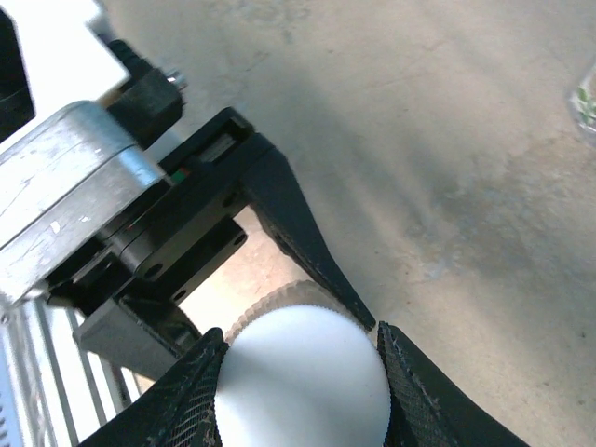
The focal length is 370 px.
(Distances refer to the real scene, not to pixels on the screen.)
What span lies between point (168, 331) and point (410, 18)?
1.111ft

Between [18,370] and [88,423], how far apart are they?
0.090 m

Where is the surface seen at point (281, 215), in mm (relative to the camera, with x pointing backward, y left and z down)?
(-138, 6, -2)

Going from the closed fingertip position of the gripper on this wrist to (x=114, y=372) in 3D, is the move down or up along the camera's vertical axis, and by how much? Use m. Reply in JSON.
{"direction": "down", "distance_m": 0.098}

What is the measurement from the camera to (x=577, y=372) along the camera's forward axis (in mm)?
238

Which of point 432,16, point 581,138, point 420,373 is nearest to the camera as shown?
point 420,373

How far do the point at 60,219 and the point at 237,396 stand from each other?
5.1 centimetres

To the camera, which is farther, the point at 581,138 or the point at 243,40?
the point at 243,40

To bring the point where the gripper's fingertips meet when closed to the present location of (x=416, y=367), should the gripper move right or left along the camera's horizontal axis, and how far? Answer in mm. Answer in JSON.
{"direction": "right", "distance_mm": 21}

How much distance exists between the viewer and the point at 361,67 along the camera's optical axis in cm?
33.3

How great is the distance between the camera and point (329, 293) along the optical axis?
14.6 centimetres

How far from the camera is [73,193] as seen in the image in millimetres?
72

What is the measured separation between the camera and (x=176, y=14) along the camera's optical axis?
404mm

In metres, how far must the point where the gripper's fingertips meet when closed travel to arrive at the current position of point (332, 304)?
0.055

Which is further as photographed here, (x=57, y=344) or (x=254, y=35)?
(x=254, y=35)

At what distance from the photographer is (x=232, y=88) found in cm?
36.0

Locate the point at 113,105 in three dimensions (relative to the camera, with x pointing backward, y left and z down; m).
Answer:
(-0.082, 0.042, -0.026)

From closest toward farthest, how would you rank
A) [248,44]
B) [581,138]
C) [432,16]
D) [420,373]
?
[420,373] → [581,138] → [432,16] → [248,44]

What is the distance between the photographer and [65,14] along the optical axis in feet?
0.262

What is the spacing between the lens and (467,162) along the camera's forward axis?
289 millimetres

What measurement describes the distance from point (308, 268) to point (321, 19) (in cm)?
30.5

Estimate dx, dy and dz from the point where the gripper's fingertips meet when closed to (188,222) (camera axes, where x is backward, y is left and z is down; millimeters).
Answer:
(-37, 41, -32)

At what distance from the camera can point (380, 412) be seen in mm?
79

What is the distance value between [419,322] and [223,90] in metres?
0.278

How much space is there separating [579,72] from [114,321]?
36.4 centimetres

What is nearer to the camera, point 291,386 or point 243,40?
point 291,386

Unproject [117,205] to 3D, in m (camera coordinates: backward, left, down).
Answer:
(-0.074, 0.037, -0.003)
